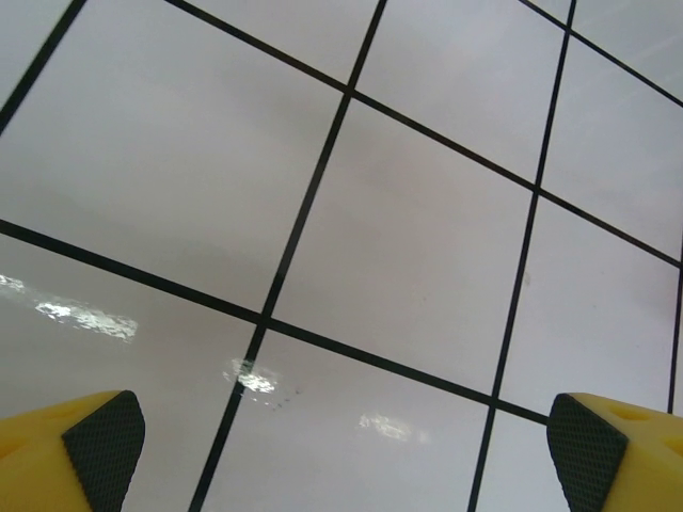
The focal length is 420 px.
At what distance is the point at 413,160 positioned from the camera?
7.05 inches

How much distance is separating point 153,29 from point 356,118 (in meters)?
0.082

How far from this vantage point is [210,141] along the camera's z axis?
152mm

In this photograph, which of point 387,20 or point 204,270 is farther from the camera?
point 387,20

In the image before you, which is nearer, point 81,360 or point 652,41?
point 81,360

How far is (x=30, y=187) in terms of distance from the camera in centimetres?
13.1

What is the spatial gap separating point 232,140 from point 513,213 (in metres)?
0.127

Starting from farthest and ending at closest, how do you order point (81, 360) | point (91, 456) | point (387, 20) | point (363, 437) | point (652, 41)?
1. point (652, 41)
2. point (387, 20)
3. point (363, 437)
4. point (81, 360)
5. point (91, 456)

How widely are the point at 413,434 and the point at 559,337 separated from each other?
83mm

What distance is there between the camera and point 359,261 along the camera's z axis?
163 mm

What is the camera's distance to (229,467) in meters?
0.136

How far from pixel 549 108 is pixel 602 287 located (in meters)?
0.093

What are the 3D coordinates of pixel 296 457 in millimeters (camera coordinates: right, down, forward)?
(-15, 68, 143)

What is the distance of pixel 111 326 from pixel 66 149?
0.196 ft

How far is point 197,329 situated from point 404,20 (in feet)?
0.528

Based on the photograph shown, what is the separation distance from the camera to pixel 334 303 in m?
0.157

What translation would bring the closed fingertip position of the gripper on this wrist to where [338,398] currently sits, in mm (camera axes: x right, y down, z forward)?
(-2, 16, 57)

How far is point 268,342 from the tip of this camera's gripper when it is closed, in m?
0.059

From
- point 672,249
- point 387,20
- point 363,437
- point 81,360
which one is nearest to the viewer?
point 81,360

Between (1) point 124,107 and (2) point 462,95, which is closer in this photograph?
(1) point 124,107

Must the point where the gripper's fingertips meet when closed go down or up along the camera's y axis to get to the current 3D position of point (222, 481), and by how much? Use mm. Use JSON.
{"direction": "down", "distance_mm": 37}

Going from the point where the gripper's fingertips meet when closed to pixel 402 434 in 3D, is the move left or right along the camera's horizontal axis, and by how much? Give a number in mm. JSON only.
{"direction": "right", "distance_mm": 22}

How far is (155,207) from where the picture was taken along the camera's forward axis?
0.142 m

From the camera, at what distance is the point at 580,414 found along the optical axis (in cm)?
8.3

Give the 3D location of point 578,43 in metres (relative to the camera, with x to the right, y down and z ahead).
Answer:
(0.130, -0.117, 0.227)

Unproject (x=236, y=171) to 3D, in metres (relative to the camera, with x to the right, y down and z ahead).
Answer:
(-0.038, -0.032, 0.153)

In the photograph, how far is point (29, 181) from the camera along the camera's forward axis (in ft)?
0.431
